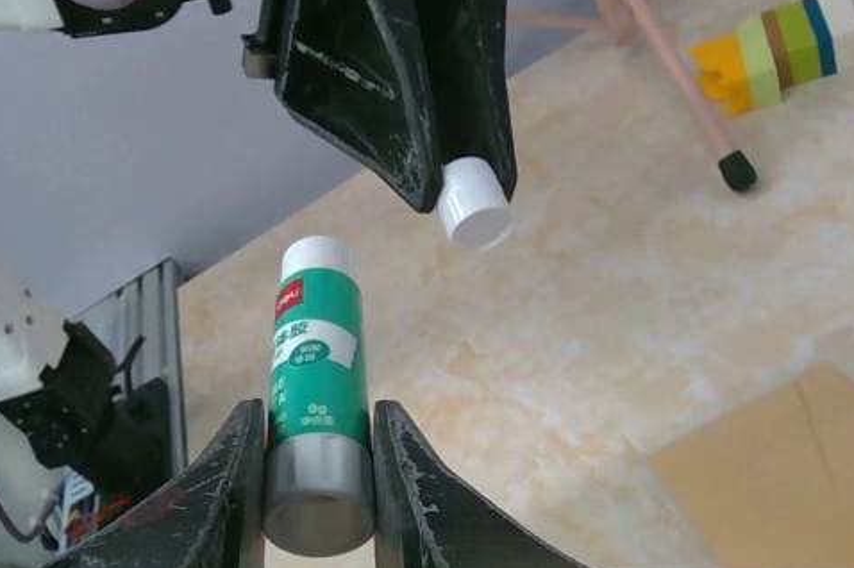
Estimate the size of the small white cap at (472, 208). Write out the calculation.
Physical size: about 2.7 cm
Opposite edges: (452, 163), (491, 248)
Apparent size = sqrt((491 - 452)^2 + (248 - 163)^2) = 94 px
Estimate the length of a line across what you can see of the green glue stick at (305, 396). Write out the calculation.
Physical size: about 1.8 cm
Opposite edges: (270, 396), (367, 396)
Apparent size = 367 - 270 = 97 px
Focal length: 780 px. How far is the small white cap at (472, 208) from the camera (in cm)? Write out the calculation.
Distance from the camera = focal length * physical size / apparent size = 780 * 2.7 / 94 = 22.4 cm
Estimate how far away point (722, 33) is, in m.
0.668
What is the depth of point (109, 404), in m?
0.621
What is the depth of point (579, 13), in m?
0.805
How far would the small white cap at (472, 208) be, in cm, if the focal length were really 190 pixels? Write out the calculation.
Distance from the camera = focal length * physical size / apparent size = 190 * 2.7 / 94 = 5.5 cm
